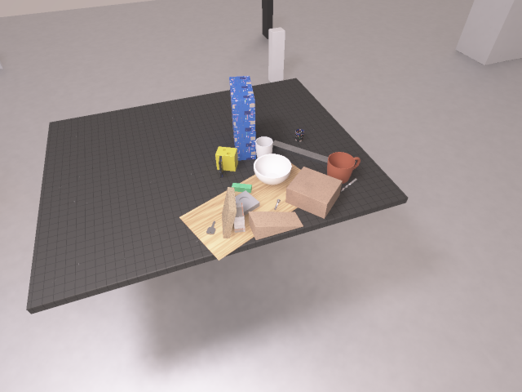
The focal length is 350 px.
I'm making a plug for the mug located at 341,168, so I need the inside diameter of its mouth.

Approximately 8.4 cm.

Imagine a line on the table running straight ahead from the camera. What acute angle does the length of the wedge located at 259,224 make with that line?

Approximately 71 degrees.

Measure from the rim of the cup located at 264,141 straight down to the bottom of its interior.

Approximately 8.6 cm.

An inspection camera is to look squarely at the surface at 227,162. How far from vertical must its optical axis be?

Approximately 90 degrees.

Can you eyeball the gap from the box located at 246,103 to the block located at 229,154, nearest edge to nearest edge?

Approximately 1.1 cm.

